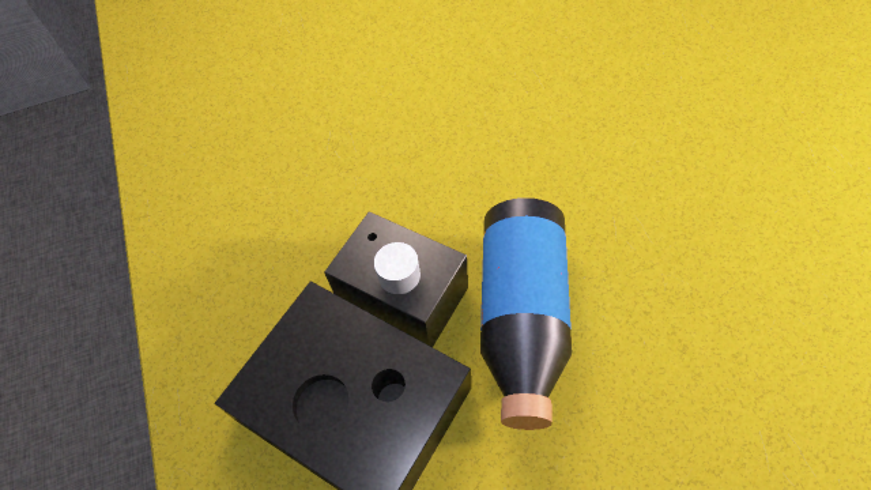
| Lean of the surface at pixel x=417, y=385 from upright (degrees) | 90 |
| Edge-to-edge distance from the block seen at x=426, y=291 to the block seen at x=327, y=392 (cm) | 0.6 |
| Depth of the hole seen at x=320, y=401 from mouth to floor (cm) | 0.9 |
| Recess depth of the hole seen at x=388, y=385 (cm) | 2.8 |
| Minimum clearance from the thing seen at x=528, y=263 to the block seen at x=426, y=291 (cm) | 1.0 |
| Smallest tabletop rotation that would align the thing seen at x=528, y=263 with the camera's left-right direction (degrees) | 86 |
